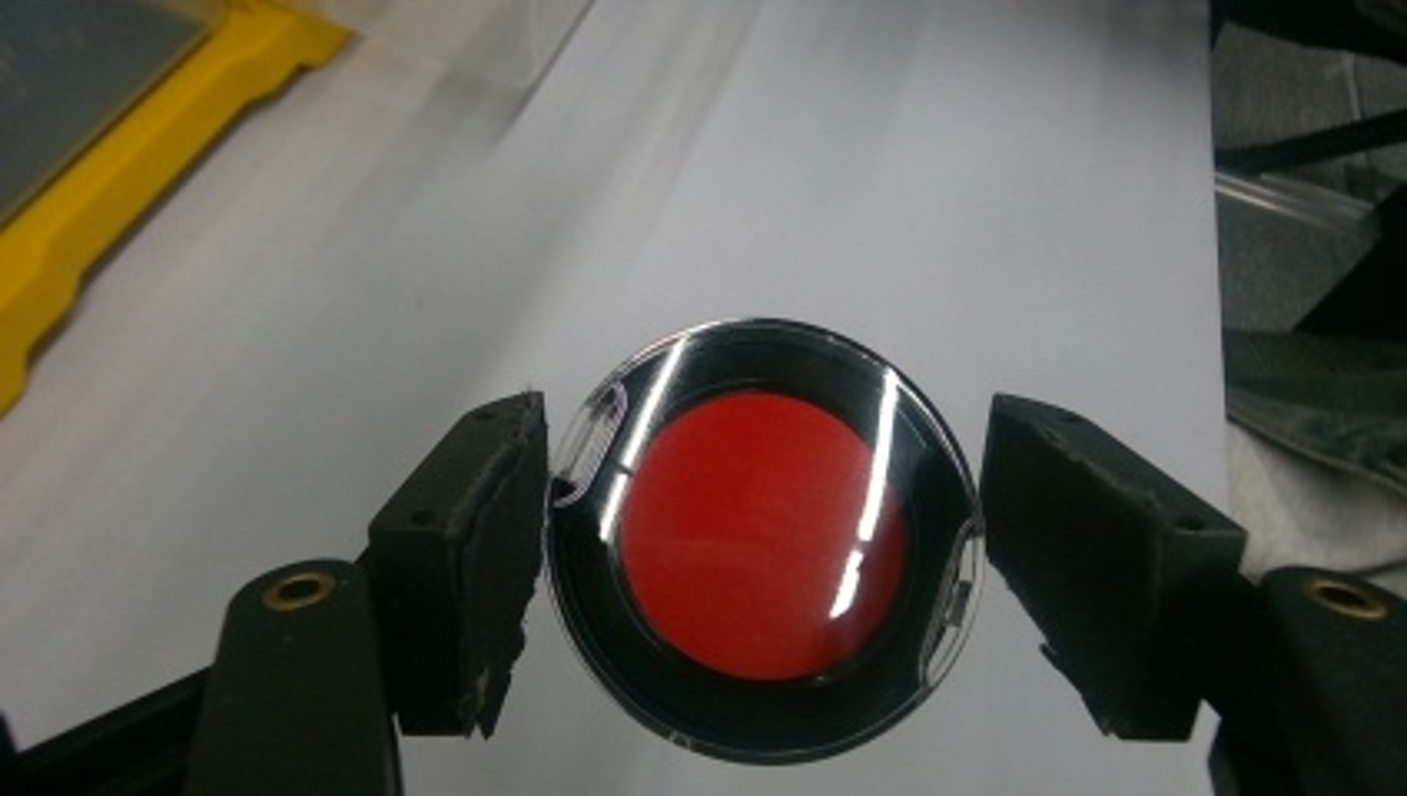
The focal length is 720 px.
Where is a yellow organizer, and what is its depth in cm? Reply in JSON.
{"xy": [267, 41], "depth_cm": 23.2}
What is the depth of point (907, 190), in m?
0.27
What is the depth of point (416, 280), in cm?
22.6
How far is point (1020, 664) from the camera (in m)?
0.19
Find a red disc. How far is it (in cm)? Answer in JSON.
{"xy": [764, 538], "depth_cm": 8.4}
